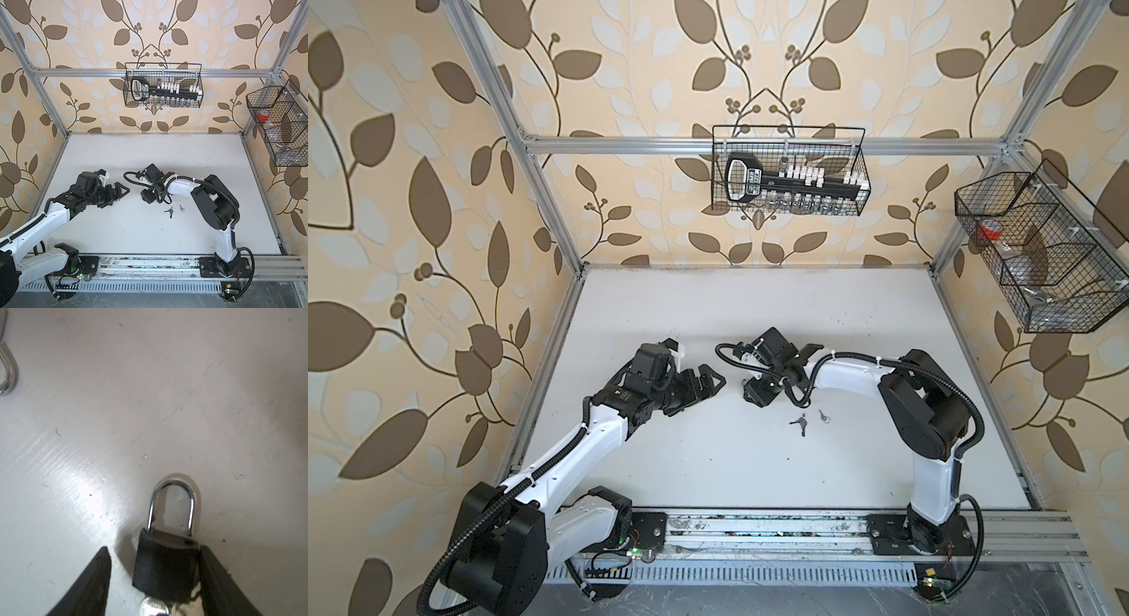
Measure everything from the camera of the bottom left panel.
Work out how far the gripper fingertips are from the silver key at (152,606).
About 3 cm
